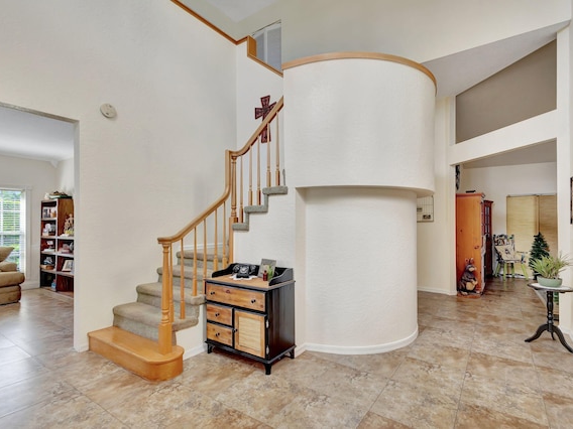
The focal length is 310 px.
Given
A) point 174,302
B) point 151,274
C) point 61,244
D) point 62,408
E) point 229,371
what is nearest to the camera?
point 62,408

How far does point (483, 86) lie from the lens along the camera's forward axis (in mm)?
5014

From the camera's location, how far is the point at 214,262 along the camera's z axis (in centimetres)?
330

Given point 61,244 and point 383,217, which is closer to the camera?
point 383,217

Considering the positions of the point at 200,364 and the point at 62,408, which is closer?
the point at 62,408

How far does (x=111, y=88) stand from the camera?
358 centimetres

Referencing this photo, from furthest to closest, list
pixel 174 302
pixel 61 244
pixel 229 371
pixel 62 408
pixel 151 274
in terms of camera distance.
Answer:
1. pixel 61 244
2. pixel 151 274
3. pixel 174 302
4. pixel 229 371
5. pixel 62 408

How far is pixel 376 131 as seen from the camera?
2871 millimetres

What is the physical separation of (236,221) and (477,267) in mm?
4542

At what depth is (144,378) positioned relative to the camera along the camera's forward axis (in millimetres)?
2681

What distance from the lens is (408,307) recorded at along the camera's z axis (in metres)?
3.30

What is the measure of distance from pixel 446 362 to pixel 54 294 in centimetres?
666

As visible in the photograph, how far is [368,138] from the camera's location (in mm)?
2866

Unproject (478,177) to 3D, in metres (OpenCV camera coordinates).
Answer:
(4.82, -0.92, 7.53)

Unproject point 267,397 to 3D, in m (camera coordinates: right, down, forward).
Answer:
(-0.14, 1.40, 2.35)

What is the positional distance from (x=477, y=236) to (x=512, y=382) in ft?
11.8

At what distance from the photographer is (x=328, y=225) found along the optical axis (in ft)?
10.2

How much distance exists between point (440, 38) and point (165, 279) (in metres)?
4.57

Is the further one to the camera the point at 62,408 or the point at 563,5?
the point at 563,5

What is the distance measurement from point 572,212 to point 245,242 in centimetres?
353

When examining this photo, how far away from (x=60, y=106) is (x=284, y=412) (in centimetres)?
352

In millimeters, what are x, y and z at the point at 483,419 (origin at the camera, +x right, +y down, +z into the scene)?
(1330, 1382, 2022)

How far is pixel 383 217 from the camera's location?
3.12 meters
